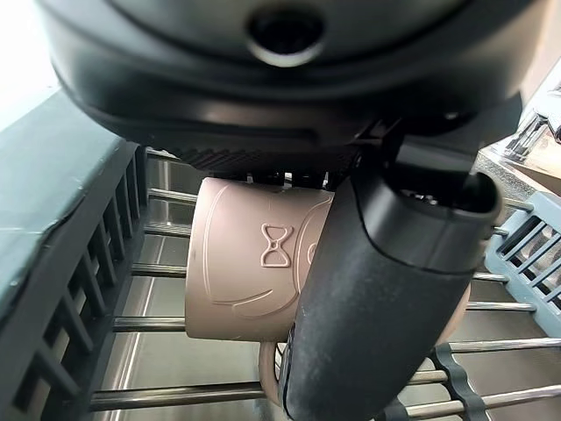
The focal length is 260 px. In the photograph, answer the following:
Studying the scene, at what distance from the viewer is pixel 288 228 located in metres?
0.092

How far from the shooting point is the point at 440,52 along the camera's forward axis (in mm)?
46

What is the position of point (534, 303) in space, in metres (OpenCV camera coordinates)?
(0.227, 0.078, 0.249)

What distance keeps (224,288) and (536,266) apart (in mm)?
303

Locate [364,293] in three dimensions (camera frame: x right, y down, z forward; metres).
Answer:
(0.018, 0.019, 0.069)

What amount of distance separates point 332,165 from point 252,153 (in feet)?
0.080

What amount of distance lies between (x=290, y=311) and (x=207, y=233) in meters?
0.039

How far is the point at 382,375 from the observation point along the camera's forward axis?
3.04 inches

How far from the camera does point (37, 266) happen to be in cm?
6.4

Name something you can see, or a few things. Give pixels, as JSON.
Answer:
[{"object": "mug", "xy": [250, 272]}]

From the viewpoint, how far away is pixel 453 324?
98mm

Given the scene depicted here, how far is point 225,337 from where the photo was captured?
97 mm

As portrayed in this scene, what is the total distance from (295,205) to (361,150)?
0.033m

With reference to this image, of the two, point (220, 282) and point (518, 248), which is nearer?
point (220, 282)

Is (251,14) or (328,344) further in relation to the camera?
(328,344)

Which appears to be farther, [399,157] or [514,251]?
[514,251]

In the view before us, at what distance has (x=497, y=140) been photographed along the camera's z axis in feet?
0.200

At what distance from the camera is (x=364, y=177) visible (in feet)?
0.214
